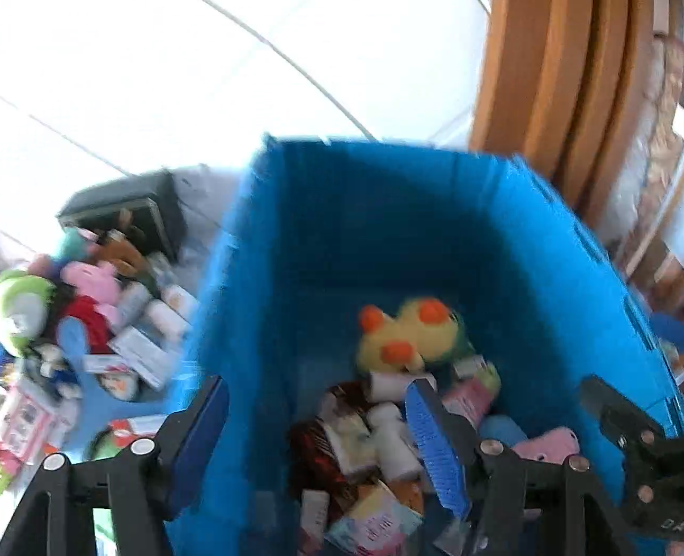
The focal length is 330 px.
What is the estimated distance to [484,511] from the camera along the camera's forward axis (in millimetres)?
53

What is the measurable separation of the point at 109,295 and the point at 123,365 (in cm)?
11.8

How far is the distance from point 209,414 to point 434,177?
1.498 ft

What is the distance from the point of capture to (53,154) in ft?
1.526

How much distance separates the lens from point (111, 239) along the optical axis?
49.5 cm

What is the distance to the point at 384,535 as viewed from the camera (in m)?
0.272

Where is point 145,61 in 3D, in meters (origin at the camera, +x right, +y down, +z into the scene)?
(-0.344, -0.405, 0.415)

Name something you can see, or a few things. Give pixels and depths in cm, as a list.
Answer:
- blue container [422,236]: 53.2 cm

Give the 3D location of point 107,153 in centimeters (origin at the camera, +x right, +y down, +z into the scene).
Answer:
(-48.4, -27.4, 51.8)

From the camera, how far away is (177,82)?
469 millimetres

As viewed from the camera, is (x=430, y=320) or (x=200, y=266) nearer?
(x=430, y=320)

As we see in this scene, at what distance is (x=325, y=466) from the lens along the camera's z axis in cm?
33.3

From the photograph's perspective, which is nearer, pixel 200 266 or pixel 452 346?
pixel 452 346

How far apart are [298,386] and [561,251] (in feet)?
1.328

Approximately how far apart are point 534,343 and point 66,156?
937 mm

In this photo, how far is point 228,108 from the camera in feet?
1.754

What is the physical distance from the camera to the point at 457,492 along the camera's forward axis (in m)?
0.068
